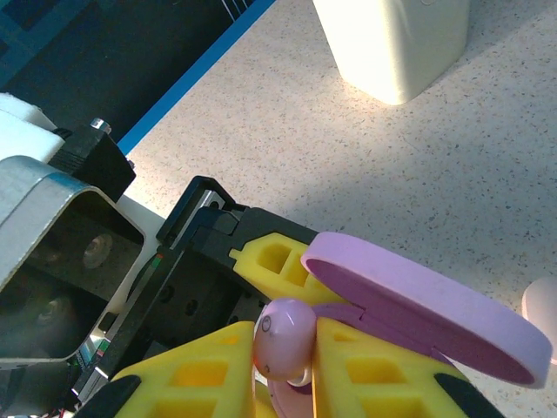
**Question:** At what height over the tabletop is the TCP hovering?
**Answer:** 22.4 centimeters

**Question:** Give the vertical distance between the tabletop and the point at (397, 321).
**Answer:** 20.9 centimeters

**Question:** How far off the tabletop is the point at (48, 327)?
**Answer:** 25.9 centimeters

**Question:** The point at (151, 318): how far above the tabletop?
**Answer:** 21.9 centimeters

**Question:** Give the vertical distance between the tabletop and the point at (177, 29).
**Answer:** 5.5 centimeters

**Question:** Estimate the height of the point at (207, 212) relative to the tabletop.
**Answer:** 21.8 centimeters

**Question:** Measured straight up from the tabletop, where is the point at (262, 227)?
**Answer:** 21.4 centimeters

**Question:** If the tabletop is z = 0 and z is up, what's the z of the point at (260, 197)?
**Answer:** 0.0 centimeters

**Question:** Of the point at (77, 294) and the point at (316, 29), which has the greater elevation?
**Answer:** The point at (77, 294)

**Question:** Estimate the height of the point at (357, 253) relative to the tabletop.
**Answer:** 24.2 centimeters

